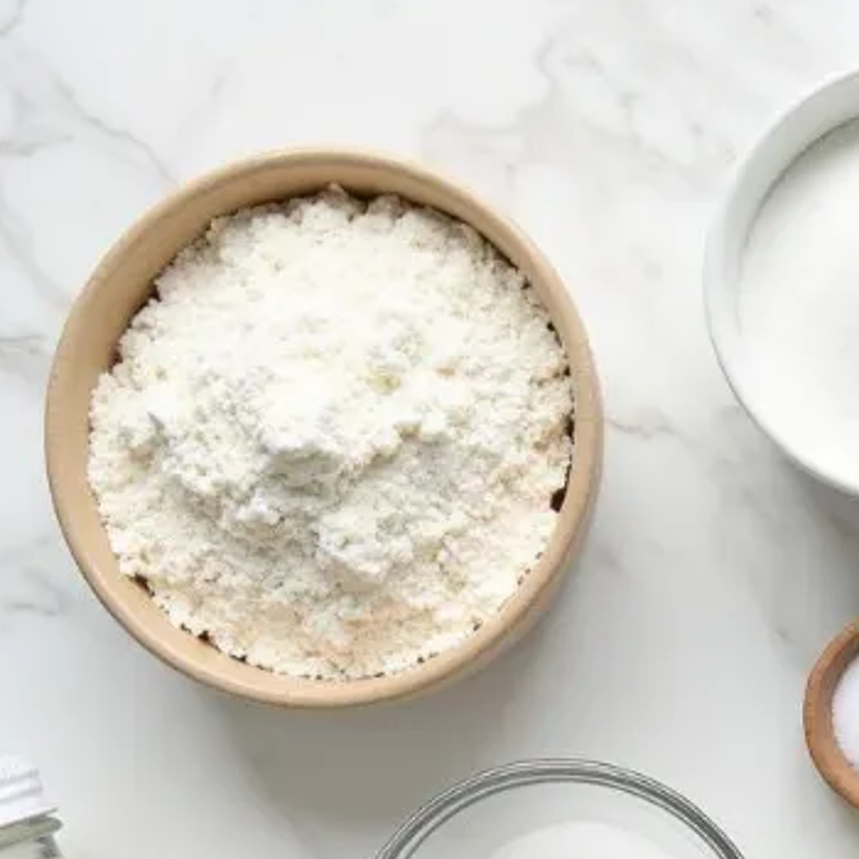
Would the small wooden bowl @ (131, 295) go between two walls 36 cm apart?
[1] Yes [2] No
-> 1
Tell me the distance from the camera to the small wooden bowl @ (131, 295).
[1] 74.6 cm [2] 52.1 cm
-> 1
